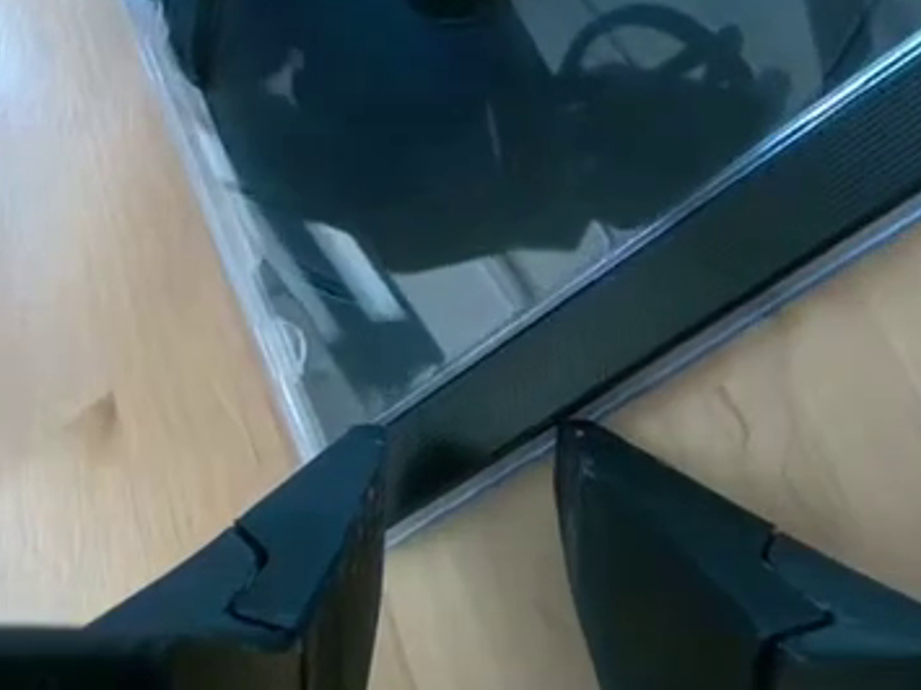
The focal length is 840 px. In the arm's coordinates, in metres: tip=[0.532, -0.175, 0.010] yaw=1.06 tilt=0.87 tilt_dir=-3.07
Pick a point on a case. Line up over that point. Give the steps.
Case: at (569, 76)
Going straight down, the gripper lands at: (479, 475)
Offset right in the image ≈ 0.019 m
Offset up in the image ≈ 0.056 m
Image right, in the arm's axes = (cos(yaw), sin(yaw)) = (cos(1.06), sin(1.06)) = (0.489, 0.872)
Image up, in the arm's axes = (-sin(yaw), cos(yaw)) = (-0.872, 0.489)
Move = offset right · image right + offset up · image up = 0.019 · (0.489, 0.872) + 0.056 · (-0.872, 0.489) = (-0.040, 0.044) m
New position = tip + move = (0.532, -0.175) + (-0.040, 0.044) = (0.492, -0.131) m
Distance to move = √((-0.040)² + 0.044²) = 0.059 m
Lined up before the move (within 0.02 m)? 0.059 ≥ 0.02, so no
